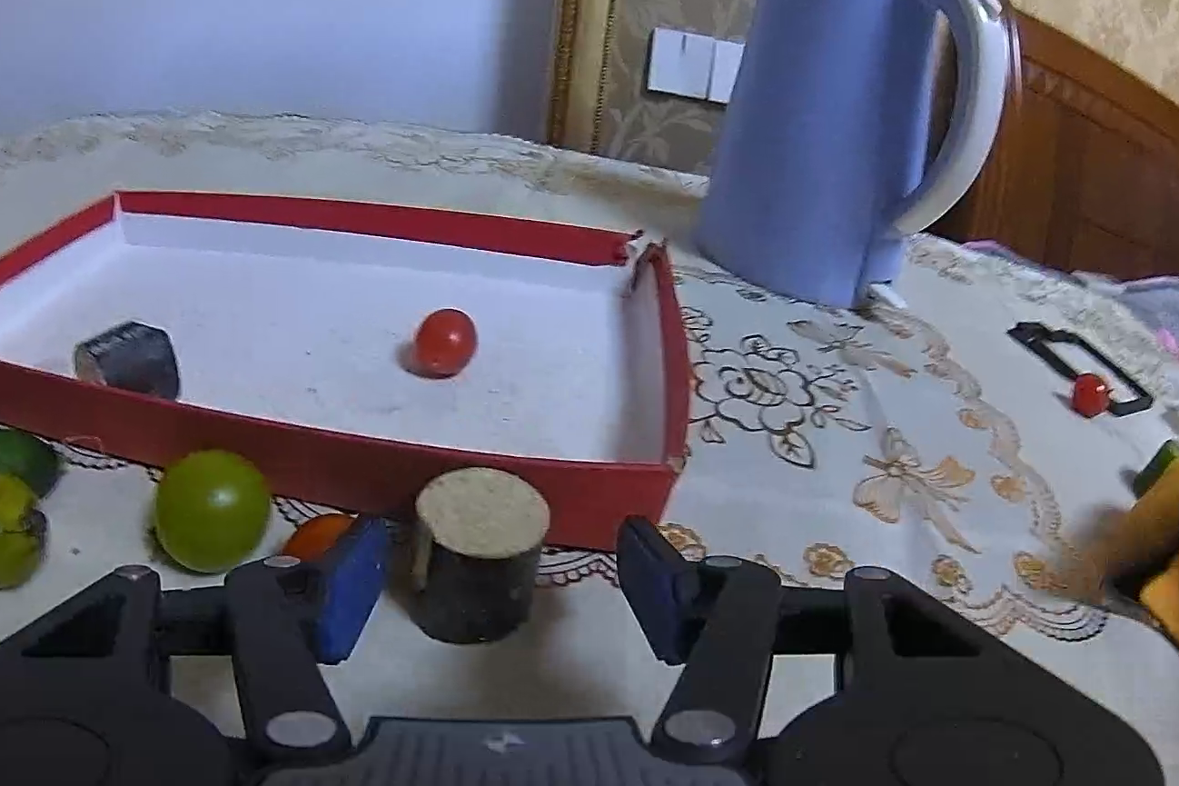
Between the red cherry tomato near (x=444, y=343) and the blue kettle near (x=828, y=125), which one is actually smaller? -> The red cherry tomato
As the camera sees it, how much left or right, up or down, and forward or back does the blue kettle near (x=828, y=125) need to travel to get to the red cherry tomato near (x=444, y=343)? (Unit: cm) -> 21.8cm left / 13.6cm down / 8.4cm back
